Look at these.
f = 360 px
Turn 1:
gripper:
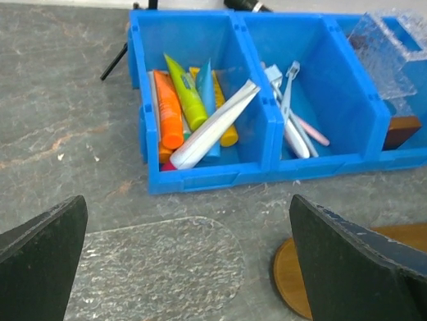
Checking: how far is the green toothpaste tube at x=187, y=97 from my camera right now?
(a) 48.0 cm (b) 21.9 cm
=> (a) 48.0 cm
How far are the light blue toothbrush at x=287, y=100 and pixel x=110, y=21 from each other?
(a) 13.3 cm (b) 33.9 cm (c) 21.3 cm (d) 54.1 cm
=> (b) 33.9 cm
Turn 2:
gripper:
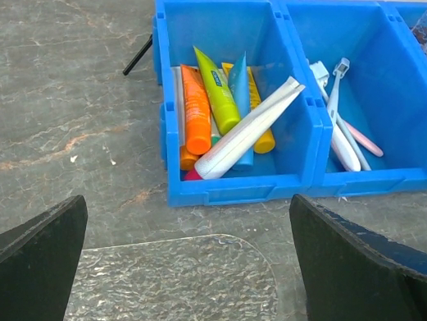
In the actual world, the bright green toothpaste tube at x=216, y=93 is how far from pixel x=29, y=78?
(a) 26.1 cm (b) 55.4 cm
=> (a) 26.1 cm
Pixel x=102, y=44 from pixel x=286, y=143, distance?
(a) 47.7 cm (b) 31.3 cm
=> (b) 31.3 cm
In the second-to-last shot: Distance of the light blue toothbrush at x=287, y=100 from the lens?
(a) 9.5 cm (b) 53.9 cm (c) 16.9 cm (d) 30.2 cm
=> (b) 53.9 cm
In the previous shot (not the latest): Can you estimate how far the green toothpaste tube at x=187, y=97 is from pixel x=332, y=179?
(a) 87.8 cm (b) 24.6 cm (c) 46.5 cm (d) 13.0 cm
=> (b) 24.6 cm
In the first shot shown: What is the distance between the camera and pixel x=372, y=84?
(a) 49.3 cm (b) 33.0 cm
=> (a) 49.3 cm
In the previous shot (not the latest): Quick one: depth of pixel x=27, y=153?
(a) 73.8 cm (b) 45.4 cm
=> (b) 45.4 cm
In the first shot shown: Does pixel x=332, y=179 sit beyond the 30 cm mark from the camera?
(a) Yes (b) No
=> (a) Yes
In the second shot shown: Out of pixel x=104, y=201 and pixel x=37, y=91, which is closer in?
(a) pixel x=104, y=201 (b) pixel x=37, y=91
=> (a) pixel x=104, y=201
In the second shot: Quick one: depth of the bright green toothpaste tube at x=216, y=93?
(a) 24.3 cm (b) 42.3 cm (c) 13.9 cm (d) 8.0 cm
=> (b) 42.3 cm
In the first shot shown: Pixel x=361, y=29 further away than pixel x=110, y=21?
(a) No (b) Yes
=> (a) No
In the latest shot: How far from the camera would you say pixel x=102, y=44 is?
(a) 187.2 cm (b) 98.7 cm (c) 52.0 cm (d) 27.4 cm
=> (c) 52.0 cm
